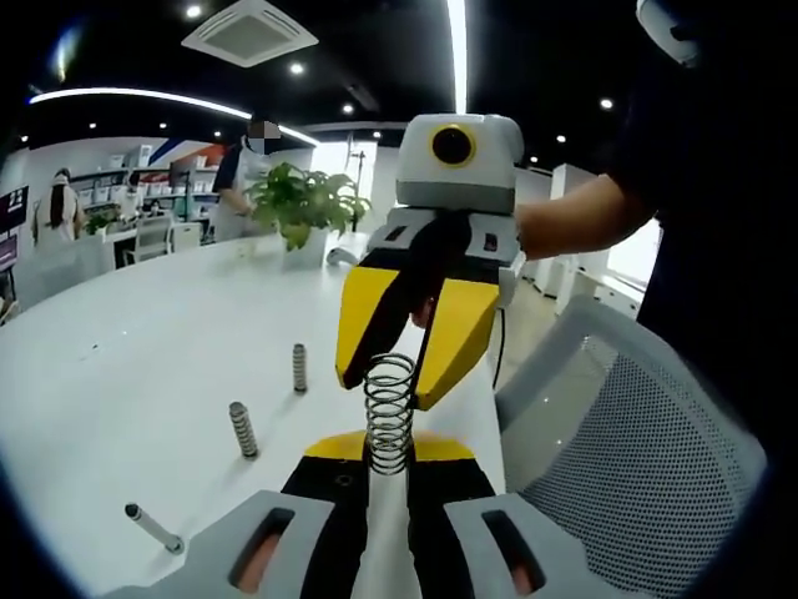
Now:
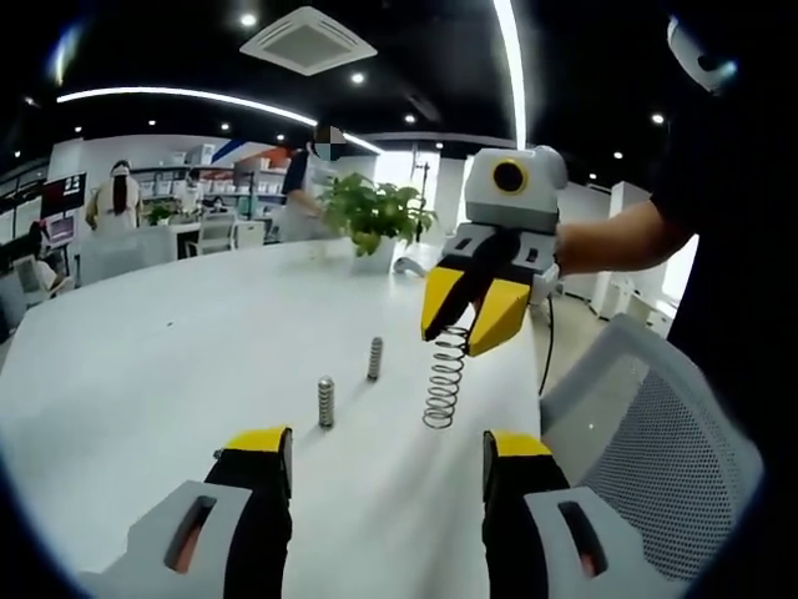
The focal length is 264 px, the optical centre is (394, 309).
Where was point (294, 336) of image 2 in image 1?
[217, 347]
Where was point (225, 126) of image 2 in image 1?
[163, 125]
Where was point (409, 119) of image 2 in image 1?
[347, 109]
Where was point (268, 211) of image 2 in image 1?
[205, 211]
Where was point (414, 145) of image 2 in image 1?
[350, 134]
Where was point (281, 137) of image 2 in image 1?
[217, 134]
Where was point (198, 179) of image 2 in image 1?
[137, 182]
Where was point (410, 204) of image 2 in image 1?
[342, 191]
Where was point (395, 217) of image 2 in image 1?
[326, 207]
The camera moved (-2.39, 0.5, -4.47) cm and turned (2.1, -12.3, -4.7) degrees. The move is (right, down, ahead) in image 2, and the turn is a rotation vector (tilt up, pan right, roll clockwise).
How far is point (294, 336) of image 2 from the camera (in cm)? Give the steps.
Match in image 1: (217, 347)
Lens distortion: too large to triangulate
Estimated depth ≈ 40.2 cm
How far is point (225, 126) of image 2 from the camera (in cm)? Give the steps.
Match in image 1: (163, 125)
Lens distortion: too large to triangulate
Estimated depth ≈ 340.8 cm
